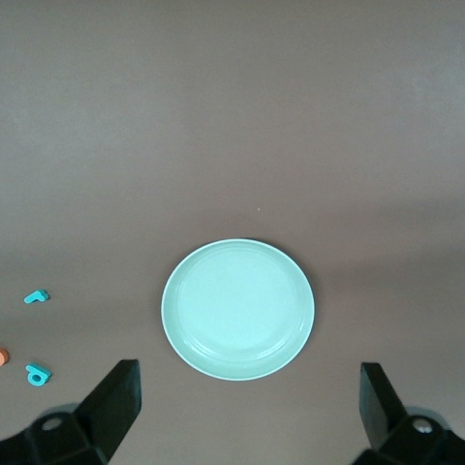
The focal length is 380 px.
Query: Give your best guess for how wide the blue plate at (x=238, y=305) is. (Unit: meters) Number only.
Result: 0.197
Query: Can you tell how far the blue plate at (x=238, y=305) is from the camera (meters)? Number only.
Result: 0.506
